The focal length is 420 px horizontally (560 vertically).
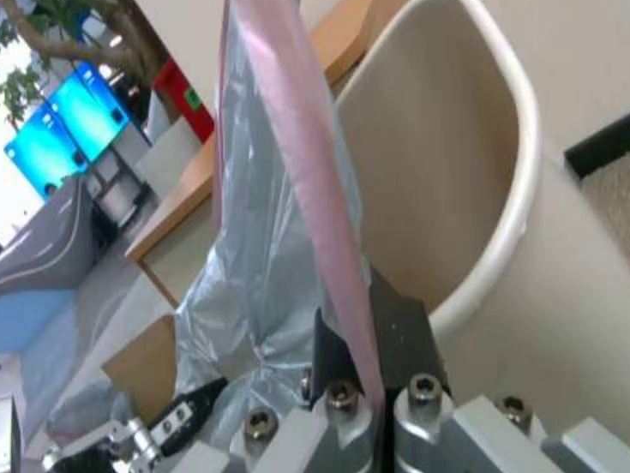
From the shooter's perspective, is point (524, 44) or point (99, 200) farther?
point (99, 200)

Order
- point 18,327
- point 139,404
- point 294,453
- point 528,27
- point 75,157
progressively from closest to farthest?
point 294,453, point 528,27, point 139,404, point 18,327, point 75,157

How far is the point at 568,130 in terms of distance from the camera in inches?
28.44

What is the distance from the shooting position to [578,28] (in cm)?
65.1

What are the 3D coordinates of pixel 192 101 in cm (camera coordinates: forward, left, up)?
(103.1, 29.1, 24.1)

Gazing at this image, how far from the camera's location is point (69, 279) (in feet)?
16.98

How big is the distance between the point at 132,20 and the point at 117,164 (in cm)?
539.0

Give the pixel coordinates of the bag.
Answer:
(264, 238)

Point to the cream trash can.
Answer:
(470,222)

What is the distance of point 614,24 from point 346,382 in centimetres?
76.0

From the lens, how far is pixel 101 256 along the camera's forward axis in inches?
215.86

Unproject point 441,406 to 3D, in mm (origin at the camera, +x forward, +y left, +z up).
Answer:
(88, -27, -27)

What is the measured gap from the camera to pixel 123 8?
121.1cm

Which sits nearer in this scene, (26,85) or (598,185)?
(598,185)

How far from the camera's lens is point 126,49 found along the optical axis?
1300 millimetres

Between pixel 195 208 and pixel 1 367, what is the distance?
233.90 inches

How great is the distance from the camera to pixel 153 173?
1249 millimetres

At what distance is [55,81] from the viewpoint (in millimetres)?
5716

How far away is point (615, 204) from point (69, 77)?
6.49 meters
